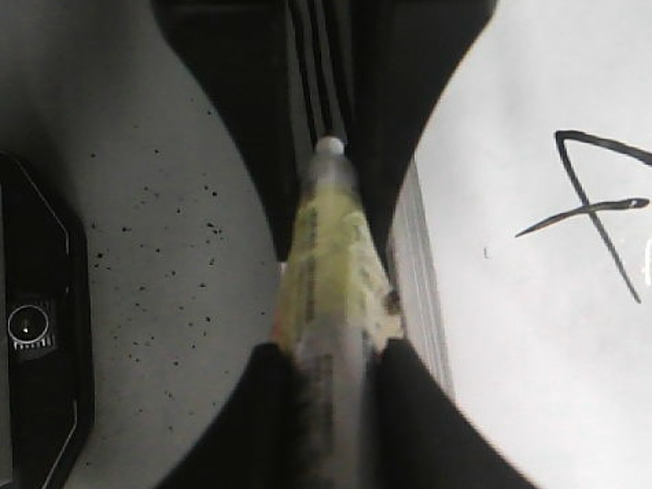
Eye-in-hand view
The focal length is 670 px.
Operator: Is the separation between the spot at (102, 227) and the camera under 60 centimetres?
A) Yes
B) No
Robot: B
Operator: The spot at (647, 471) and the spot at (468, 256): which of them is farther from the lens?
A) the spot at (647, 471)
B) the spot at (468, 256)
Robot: B
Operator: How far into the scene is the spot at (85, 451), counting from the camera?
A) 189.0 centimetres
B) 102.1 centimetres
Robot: B
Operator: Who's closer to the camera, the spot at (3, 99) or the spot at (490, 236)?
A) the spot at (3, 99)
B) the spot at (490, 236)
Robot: B
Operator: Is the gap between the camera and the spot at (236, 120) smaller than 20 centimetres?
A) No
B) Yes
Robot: B
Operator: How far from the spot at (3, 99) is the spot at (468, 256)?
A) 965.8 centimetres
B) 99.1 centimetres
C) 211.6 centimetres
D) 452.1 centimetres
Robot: B
